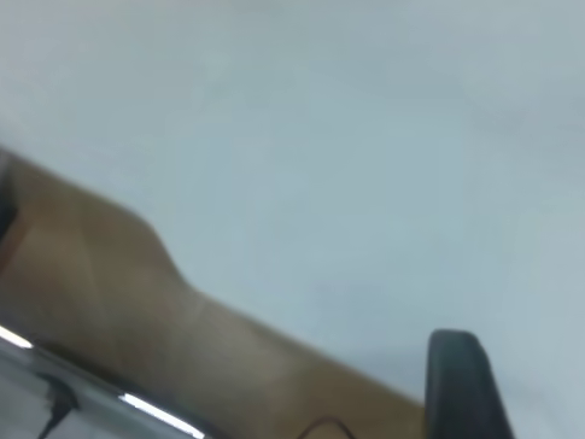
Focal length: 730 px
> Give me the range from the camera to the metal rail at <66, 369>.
38.4 cm
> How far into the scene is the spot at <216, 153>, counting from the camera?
40.5 cm
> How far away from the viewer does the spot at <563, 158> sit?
40.5 cm
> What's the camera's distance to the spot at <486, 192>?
40.3 cm
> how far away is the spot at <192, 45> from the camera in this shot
41.3 cm
